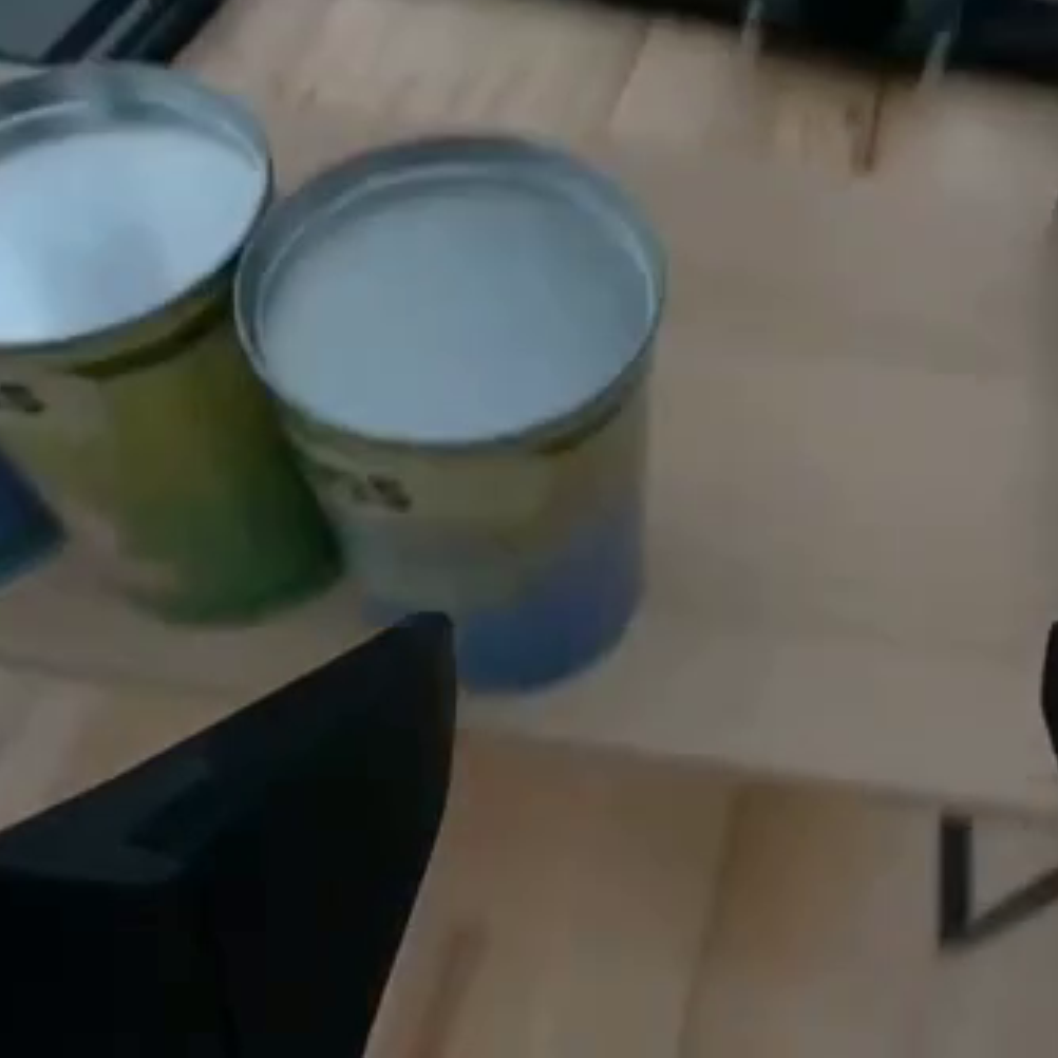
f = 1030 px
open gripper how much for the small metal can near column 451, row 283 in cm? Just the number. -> 6.3
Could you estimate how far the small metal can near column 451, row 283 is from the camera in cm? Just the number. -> 17.0
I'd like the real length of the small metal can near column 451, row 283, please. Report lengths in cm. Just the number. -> 10.9
